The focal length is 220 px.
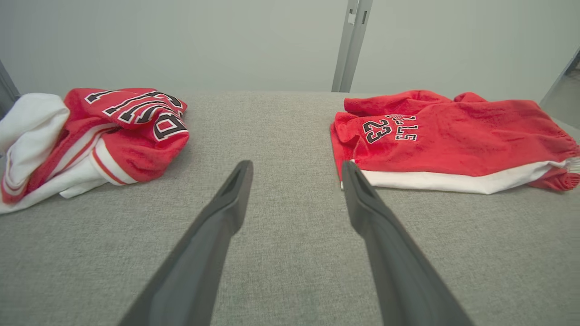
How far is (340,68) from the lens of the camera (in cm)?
73.5

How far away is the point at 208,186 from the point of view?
217 mm

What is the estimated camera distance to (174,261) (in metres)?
0.059

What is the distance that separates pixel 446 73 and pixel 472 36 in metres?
0.135

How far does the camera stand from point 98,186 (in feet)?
0.679

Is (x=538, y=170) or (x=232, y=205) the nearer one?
(x=232, y=205)

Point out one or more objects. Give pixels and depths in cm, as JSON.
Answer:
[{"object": "shorts", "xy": [453, 141], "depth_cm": 26.6}, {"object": "jersey", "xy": [90, 136], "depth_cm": 20.7}]

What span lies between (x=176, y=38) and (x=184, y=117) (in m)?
0.434

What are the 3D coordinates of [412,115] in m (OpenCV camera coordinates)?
(0.149, -0.050, 0.268)

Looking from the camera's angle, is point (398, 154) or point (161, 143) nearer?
point (161, 143)

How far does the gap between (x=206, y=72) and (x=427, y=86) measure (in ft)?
2.569

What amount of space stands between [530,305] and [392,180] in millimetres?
146

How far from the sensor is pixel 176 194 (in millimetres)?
207

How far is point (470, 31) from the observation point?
0.724 m

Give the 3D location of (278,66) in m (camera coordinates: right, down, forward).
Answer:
(-0.036, -0.285, 0.697)

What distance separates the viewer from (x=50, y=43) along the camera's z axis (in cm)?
55.3

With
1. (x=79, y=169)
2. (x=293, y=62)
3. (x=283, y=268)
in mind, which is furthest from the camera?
(x=293, y=62)

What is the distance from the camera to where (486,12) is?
2.269 ft
